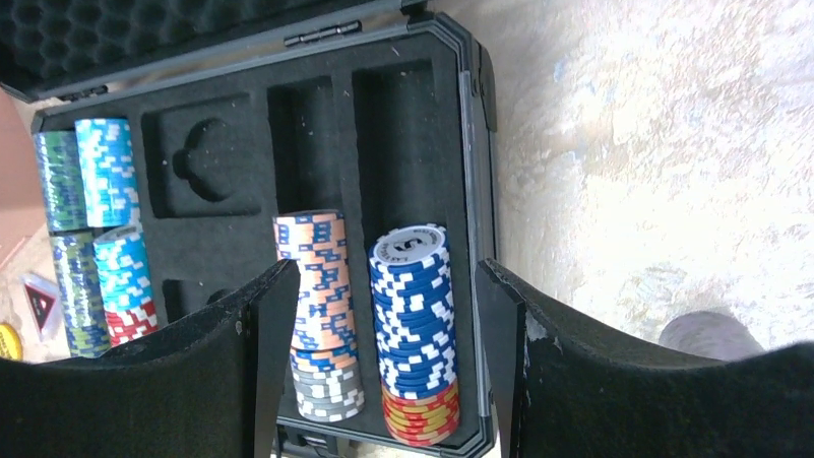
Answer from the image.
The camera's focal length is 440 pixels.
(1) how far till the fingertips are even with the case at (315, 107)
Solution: Around 12 cm.
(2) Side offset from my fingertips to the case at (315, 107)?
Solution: 4 cm to the left.
